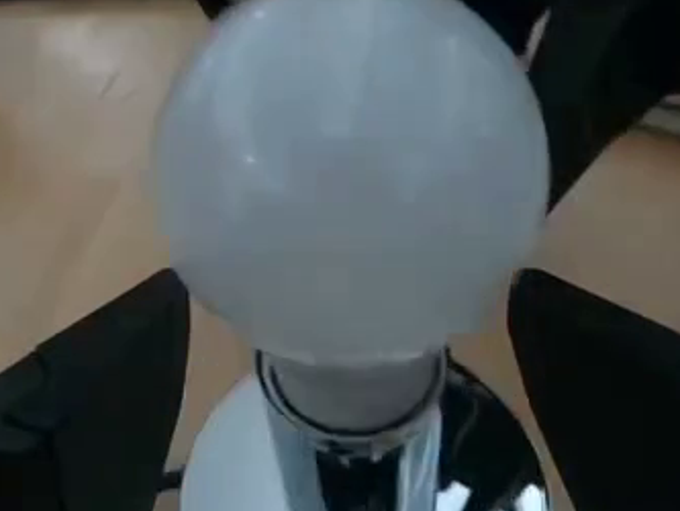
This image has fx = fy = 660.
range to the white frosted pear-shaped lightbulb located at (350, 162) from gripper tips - 0.04 metres
